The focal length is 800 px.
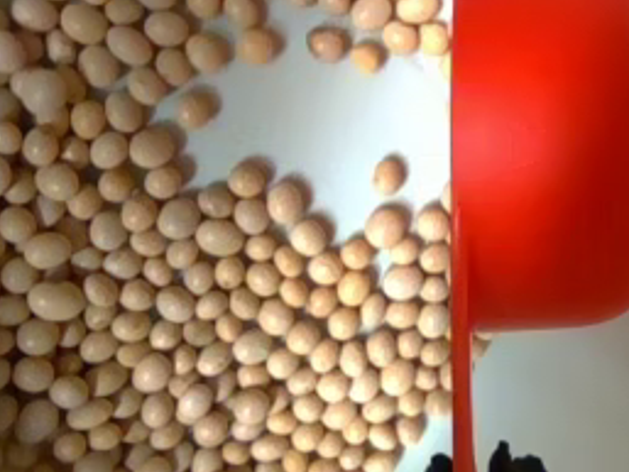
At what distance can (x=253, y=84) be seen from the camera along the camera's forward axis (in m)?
0.186

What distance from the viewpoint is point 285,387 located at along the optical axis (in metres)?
0.199

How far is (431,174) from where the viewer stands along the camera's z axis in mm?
193

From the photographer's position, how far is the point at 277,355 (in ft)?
0.642

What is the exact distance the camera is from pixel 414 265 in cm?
19.4
